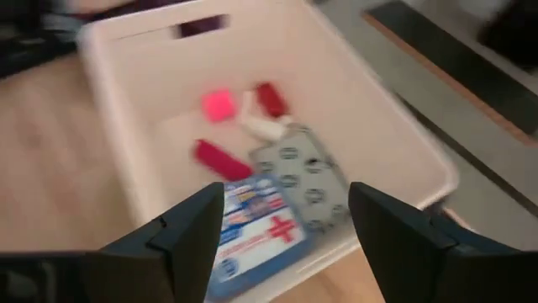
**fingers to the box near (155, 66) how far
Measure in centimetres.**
around 37.8 cm

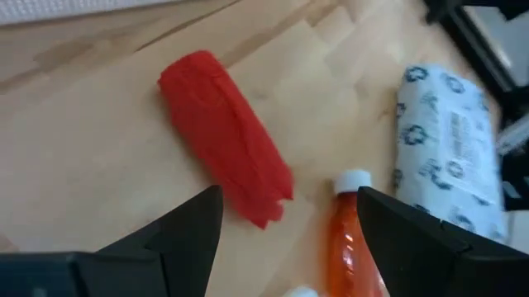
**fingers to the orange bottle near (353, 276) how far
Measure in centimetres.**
around 14.3 cm

